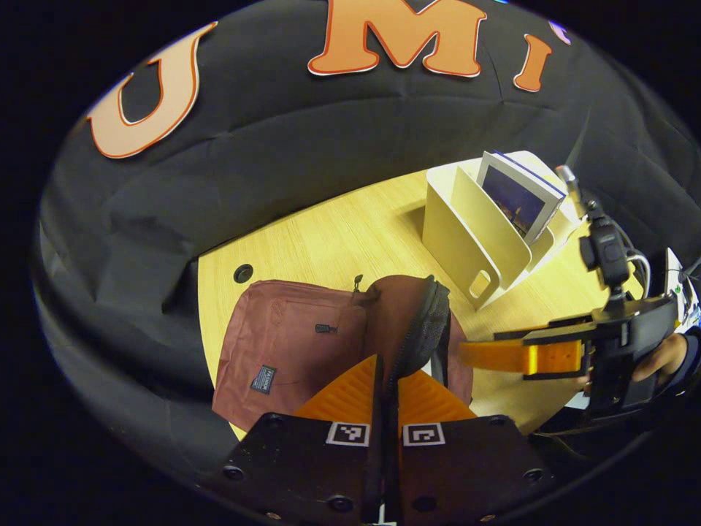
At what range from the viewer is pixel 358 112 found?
37.2 cm

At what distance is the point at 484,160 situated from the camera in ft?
1.079

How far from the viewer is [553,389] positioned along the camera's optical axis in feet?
0.843

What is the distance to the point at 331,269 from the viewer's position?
0.496 meters

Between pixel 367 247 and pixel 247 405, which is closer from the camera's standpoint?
pixel 247 405

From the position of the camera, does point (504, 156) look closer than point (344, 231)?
Yes

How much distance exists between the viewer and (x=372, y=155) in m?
0.505

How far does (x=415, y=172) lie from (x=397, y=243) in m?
0.320

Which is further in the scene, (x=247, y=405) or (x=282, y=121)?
(x=282, y=121)

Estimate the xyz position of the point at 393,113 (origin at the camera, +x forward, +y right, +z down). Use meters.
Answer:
(0.395, 0.077, -0.361)

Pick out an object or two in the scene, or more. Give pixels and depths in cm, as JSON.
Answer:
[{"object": "table", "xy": [345, 234], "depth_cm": 55.1}, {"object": "bookshelf", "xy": [461, 234], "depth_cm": 33.4}]

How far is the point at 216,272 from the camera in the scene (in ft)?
1.784

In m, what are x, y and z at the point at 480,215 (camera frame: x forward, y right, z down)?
(0.382, 0.241, -0.103)

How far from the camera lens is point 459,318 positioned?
0.390 meters

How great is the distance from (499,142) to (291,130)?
0.668 meters

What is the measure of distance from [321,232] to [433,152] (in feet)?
1.309

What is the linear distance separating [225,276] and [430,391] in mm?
564

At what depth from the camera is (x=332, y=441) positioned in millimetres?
56
